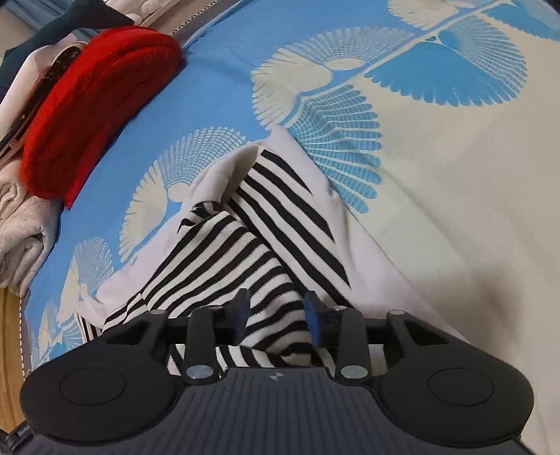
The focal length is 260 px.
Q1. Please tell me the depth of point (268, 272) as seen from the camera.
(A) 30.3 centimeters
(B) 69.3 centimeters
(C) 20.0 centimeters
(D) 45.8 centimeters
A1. (C) 20.0 centimeters

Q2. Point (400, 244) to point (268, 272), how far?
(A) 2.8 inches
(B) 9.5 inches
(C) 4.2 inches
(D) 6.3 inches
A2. (C) 4.2 inches

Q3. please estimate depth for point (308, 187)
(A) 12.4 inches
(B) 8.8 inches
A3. (B) 8.8 inches

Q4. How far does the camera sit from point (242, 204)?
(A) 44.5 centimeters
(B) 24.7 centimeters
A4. (B) 24.7 centimeters

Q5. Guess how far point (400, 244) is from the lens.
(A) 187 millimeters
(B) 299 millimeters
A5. (A) 187 millimeters

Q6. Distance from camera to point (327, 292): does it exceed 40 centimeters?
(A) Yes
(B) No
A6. (B) No

